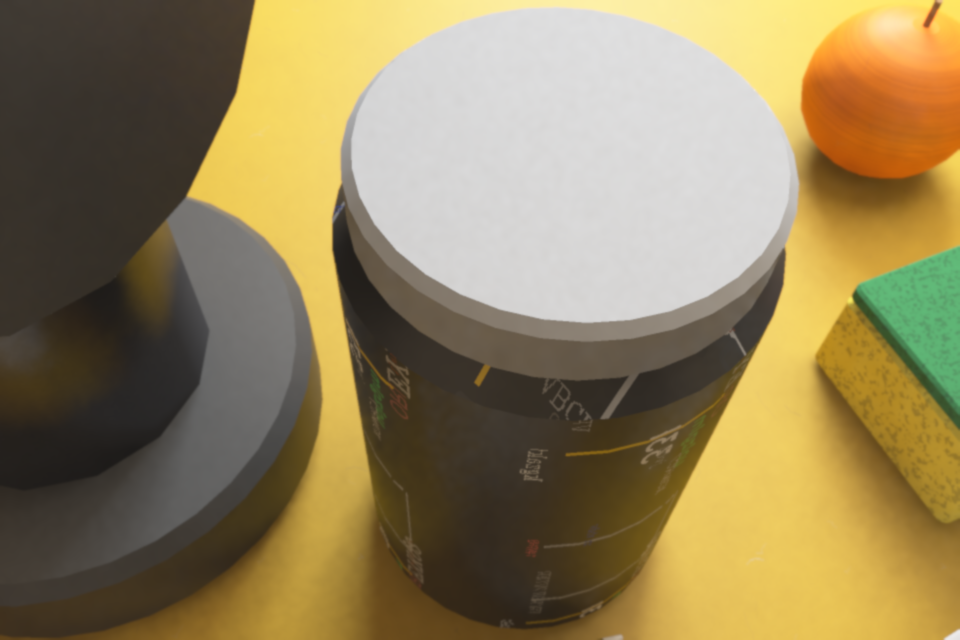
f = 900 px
The camera sees the spot at pixel 919,18 at a depth of 0.310 m.
In this image, the depth of the jar seen at 551,296 is roughly 0.134 m.
From the lens, the spot at pixel 177,435 is about 0.238 m away.
